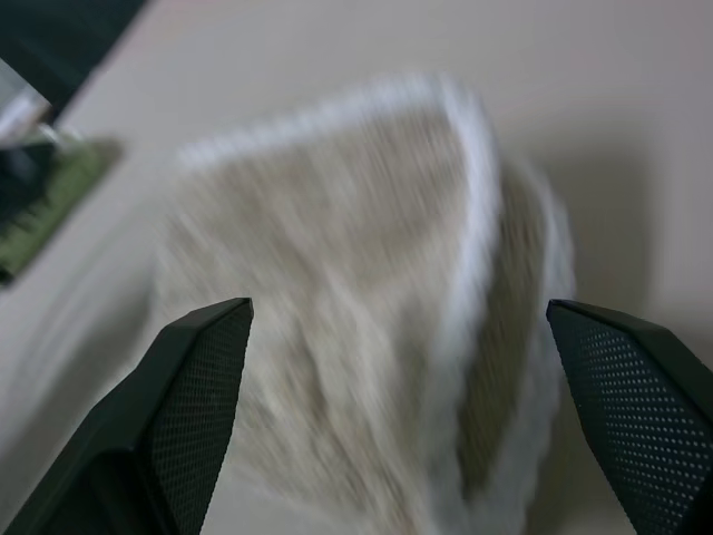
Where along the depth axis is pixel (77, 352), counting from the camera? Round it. 0.27 meters.
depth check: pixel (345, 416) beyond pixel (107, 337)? No.
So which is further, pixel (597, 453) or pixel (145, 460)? Pixel (597, 453).
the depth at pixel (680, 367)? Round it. 0.07 meters.
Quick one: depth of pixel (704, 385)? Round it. 0.06 meters.
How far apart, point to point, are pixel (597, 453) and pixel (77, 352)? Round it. 0.29 meters.
